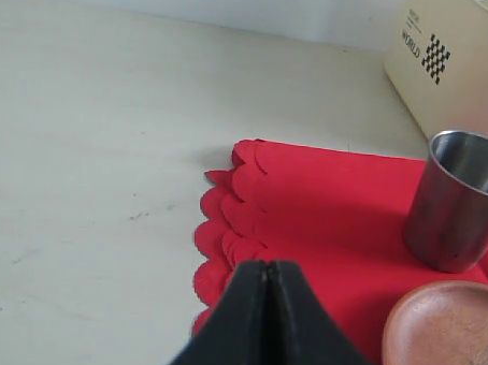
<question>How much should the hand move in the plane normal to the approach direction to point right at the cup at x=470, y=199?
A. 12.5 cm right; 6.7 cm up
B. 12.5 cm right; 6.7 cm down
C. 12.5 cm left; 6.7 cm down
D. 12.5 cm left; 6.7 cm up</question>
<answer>B. 12.5 cm right; 6.7 cm down</answer>
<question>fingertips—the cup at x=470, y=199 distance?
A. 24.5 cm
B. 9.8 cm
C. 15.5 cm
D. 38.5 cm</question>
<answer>A. 24.5 cm</answer>
